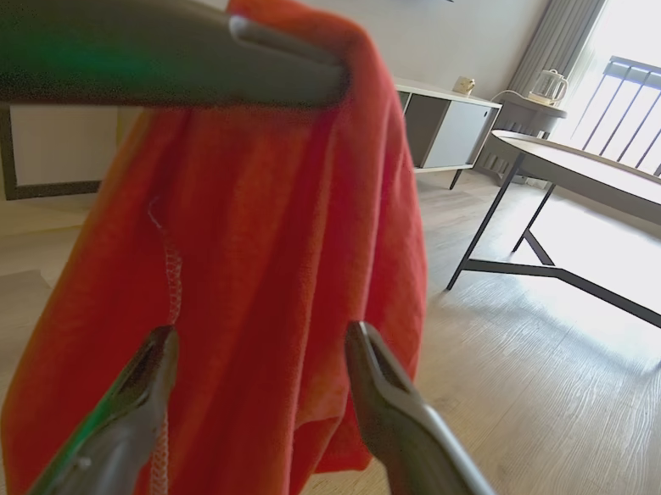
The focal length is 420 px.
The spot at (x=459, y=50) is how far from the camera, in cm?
264.2 centimeters

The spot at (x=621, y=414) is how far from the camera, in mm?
1122 millimeters

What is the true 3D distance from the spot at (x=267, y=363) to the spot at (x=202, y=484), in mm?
42 millimeters

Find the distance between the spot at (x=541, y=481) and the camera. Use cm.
83.4 centimeters

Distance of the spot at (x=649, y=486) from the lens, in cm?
91.8 centimeters

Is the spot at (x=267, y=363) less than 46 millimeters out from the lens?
No

